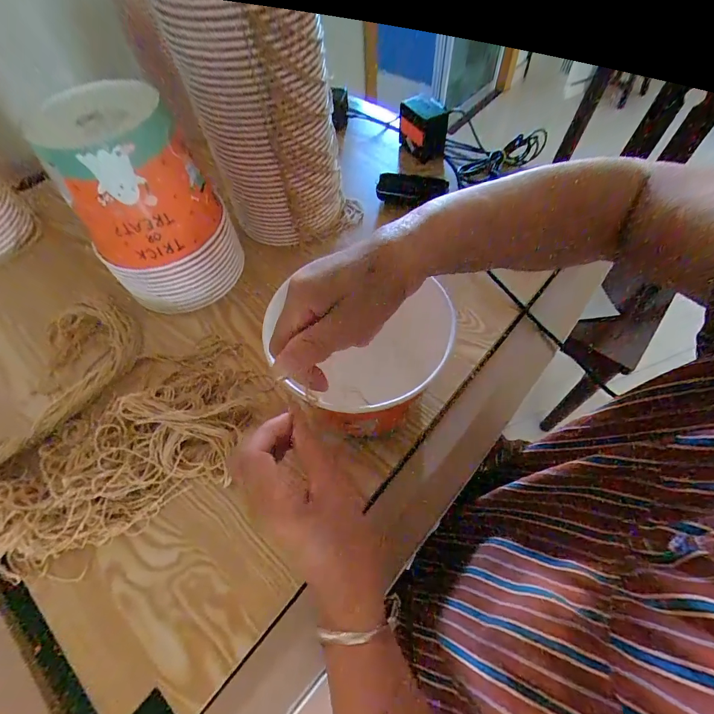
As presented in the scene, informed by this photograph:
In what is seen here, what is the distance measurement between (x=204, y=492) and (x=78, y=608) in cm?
13.8

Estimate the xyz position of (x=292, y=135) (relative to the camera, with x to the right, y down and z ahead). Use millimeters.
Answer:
(-75, -260, 436)

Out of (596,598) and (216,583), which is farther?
(216,583)

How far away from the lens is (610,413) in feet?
1.025

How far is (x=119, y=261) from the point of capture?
0.431 m

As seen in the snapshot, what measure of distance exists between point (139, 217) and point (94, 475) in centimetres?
26.9

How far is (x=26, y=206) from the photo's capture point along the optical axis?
61.1cm

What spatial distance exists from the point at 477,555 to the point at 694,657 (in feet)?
0.687

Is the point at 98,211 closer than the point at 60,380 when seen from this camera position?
Yes

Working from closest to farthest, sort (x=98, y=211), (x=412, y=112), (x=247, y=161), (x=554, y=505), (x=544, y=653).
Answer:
1. (x=544, y=653)
2. (x=554, y=505)
3. (x=98, y=211)
4. (x=247, y=161)
5. (x=412, y=112)

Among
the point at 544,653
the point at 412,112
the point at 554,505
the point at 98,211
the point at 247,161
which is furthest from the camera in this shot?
the point at 412,112

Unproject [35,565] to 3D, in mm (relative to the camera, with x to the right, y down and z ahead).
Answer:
(-306, 198, 354)

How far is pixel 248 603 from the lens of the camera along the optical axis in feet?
1.104

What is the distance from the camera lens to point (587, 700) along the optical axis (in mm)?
194

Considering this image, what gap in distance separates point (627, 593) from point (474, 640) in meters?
0.133

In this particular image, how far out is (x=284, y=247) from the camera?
0.571 metres

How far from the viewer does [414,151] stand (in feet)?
2.349

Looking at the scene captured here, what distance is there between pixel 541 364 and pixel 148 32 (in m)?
0.586

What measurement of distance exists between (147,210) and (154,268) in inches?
2.74

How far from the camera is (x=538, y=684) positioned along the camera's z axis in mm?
226

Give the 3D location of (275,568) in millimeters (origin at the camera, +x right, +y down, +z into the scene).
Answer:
(-77, 200, 351)

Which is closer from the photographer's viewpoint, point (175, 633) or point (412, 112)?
point (175, 633)

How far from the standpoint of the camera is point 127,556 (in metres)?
0.357
